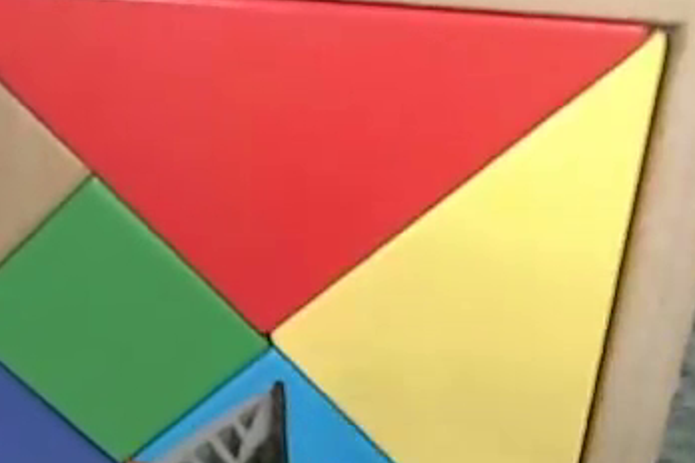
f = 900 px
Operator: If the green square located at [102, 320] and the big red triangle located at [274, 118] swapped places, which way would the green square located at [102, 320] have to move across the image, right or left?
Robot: right
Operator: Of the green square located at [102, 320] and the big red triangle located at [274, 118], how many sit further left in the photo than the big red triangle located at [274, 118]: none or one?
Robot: one
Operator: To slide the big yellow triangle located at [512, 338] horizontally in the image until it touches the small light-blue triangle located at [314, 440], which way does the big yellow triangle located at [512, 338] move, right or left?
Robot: left
